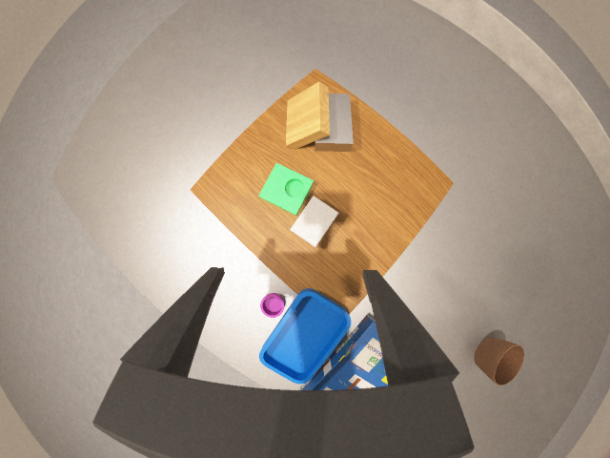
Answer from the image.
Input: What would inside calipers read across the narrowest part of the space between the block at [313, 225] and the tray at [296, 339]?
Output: 6cm.
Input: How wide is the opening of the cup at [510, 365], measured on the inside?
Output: 8cm.
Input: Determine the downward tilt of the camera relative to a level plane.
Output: 86 deg.
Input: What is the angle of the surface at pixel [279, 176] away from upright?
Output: 90 deg.
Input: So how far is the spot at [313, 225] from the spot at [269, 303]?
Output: 14cm.
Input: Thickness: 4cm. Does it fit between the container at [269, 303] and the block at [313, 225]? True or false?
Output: True.
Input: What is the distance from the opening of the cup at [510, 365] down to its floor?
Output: 7cm.
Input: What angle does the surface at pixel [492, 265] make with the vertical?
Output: 90 deg.
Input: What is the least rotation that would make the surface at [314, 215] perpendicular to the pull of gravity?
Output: 0 deg.
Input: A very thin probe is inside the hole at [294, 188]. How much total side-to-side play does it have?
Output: 3cm.
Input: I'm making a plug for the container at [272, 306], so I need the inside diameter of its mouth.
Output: 3cm.
